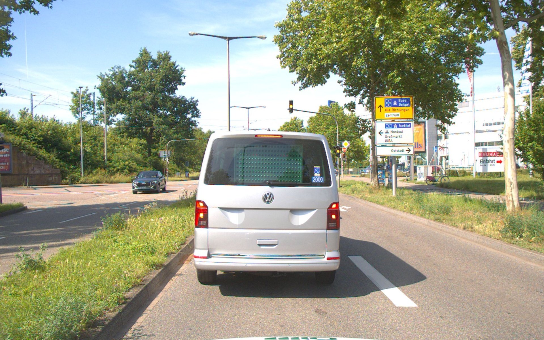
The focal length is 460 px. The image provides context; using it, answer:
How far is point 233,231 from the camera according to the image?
5340 millimetres

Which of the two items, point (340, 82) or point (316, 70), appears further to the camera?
point (340, 82)

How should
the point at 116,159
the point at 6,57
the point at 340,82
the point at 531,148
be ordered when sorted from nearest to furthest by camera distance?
the point at 6,57 → the point at 531,148 → the point at 340,82 → the point at 116,159

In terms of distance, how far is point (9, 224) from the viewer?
14555 millimetres

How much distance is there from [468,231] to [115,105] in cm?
7085

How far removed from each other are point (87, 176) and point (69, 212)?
3558cm

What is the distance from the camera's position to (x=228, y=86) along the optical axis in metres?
31.6

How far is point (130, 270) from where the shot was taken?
5460 millimetres

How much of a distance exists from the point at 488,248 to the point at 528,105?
16977 millimetres

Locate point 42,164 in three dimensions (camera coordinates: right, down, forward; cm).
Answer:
(-2442, -24, 4770)

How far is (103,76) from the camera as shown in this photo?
76831 millimetres

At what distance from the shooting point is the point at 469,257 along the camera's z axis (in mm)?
8247

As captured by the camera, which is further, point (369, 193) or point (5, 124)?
point (5, 124)

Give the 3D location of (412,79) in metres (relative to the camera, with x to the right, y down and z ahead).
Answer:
(7.57, -4.69, 25.56)

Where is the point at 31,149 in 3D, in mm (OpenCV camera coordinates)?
(-25399, -1759, 47410)

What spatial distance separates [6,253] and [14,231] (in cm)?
433

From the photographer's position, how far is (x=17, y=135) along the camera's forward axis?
48893 mm

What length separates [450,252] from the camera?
338 inches

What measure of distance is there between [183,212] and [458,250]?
723 centimetres

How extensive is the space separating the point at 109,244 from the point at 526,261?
280 inches

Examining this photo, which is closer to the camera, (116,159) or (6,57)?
(6,57)

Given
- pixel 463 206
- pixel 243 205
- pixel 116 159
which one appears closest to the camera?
pixel 243 205

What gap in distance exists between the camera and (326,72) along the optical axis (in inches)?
1092
